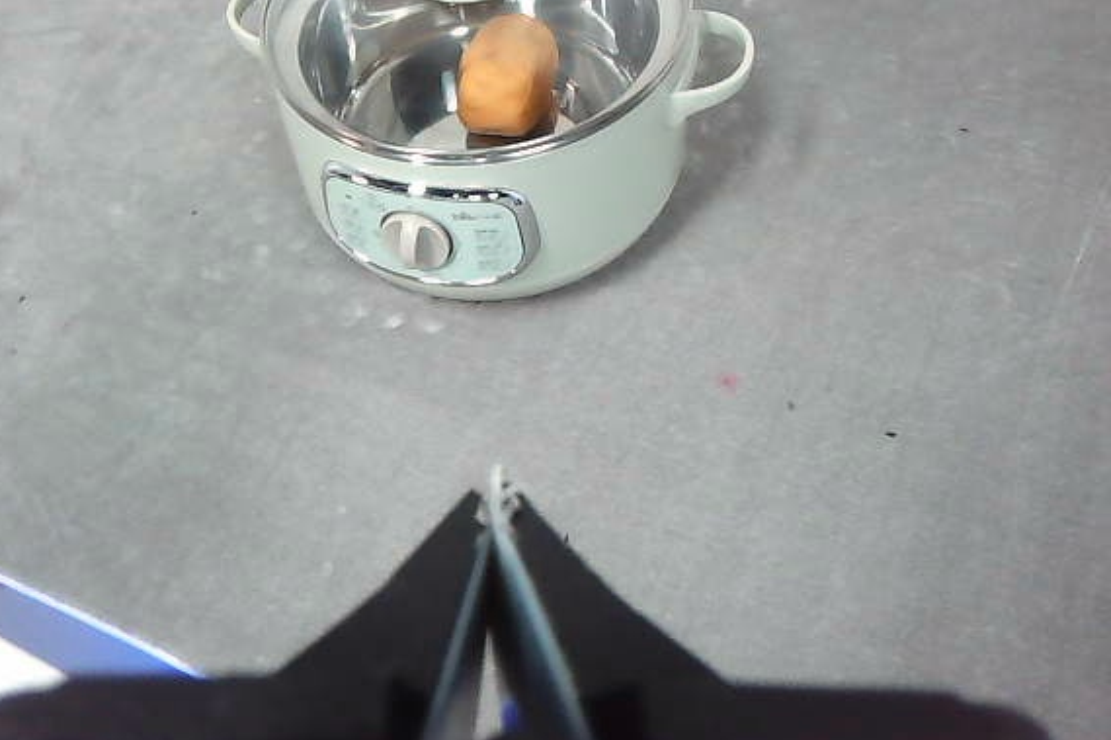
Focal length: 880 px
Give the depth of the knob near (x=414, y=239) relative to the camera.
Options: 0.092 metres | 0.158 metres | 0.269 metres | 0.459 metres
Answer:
0.459 metres
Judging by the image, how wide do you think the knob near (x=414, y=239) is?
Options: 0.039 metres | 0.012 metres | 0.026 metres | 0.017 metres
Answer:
0.039 metres
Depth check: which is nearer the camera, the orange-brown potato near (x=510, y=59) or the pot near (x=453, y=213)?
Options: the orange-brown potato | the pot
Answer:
the pot
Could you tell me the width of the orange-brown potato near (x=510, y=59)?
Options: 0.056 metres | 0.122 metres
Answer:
0.056 metres
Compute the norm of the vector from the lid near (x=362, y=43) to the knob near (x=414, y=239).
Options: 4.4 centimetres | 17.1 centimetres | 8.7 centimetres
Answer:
17.1 centimetres
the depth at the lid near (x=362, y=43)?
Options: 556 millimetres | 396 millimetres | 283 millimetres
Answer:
556 millimetres
